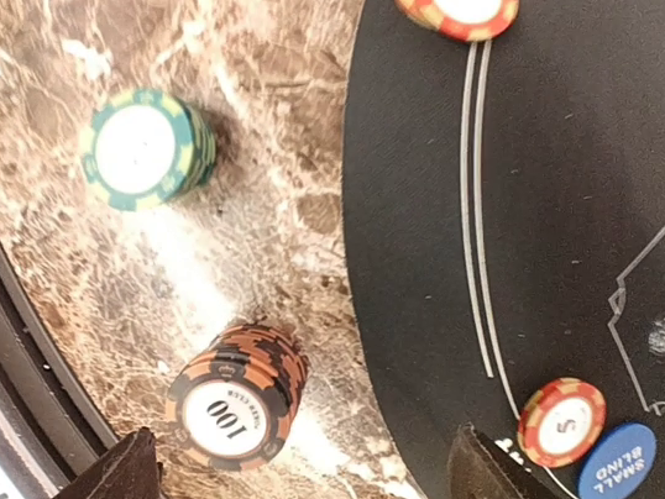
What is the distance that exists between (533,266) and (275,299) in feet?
0.329

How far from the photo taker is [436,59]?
0.146 meters

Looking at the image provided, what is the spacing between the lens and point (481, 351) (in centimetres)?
15.5

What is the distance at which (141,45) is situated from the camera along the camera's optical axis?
14.6 centimetres

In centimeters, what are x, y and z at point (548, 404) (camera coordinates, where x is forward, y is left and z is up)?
(14.7, -8.7, -6.2)

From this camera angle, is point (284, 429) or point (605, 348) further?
point (605, 348)

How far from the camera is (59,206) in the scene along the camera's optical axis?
0.494 feet

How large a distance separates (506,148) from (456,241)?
41 mm

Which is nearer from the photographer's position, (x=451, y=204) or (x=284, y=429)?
(x=284, y=429)

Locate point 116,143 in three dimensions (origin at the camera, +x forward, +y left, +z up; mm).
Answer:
(119, 68, 33)

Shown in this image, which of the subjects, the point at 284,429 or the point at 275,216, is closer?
the point at 284,429

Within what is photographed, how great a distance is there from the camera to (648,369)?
0.517ft

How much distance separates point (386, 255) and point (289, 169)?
0.046 meters

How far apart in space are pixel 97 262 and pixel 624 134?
0.749ft

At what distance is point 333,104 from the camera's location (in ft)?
0.489

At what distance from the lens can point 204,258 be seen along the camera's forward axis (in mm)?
153

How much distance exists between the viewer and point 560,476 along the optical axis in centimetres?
16.1

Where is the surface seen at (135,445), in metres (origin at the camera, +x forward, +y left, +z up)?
(0.081, 0.043, -0.044)

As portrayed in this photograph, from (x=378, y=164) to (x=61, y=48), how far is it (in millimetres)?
147

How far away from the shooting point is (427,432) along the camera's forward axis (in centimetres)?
15.8

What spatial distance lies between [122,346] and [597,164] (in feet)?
0.686
